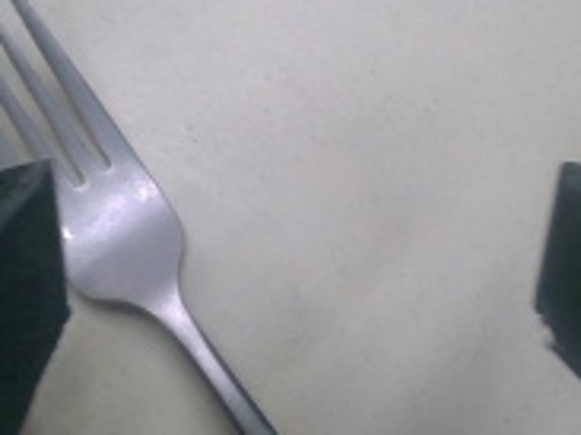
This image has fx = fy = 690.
Operator: please estimate depth for the spot at (x=569, y=128)
Robot: 153 millimetres.
Operator: Do you see a fork anywhere?
Robot: Yes.
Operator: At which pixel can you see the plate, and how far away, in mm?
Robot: I'd need a view that shows the plate, and this one doesn't.
